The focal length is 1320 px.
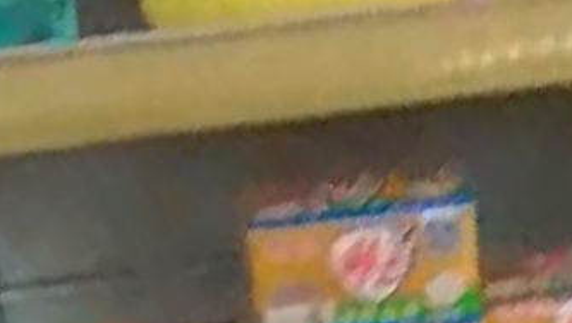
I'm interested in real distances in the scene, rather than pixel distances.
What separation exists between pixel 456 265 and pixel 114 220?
1.207ft

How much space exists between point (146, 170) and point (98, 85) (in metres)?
0.355

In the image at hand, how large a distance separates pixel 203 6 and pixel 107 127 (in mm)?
68

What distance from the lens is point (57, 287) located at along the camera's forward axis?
957 mm

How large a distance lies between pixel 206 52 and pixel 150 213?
0.414 meters

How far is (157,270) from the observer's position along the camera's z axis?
0.983 meters

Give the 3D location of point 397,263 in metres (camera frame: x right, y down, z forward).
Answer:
(0.054, 0.049, 0.632)

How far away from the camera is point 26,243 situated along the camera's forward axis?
36.29 inches

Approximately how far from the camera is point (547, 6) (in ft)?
2.050

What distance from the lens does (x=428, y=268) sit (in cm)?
63.4

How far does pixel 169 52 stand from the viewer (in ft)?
1.844

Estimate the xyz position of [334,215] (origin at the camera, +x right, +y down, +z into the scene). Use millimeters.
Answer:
(23, 26, 623)

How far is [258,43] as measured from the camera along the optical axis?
56.2cm

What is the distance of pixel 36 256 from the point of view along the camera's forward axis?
93.2 cm

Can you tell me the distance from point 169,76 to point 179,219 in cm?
41.3

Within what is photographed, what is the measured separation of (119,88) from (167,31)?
0.033 metres

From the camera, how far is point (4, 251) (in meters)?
0.921

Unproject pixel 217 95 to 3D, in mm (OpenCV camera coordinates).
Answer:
(-29, -28, 572)
